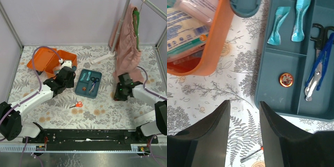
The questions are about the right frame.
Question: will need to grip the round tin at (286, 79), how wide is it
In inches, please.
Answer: My estimate is 1.0 inches.

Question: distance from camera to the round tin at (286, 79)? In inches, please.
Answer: I'd estimate 10.7 inches.

